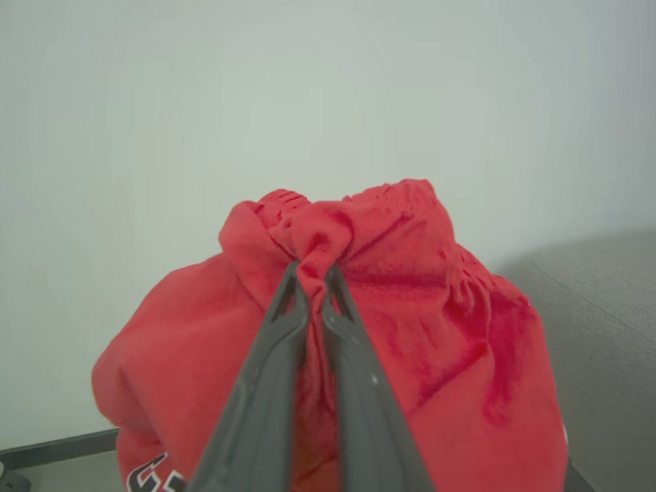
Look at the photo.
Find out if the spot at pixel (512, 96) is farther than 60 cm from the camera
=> no
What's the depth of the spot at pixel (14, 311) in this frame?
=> 39.8 cm
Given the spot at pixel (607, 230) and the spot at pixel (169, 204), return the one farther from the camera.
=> the spot at pixel (607, 230)
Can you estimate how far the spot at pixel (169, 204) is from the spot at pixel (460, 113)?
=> 41.0 cm
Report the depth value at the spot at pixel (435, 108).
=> 46.2 cm
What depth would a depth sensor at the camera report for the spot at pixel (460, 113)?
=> 47.7 cm
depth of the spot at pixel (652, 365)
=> 39.3 cm
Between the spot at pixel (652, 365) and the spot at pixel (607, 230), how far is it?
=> 40.2 cm
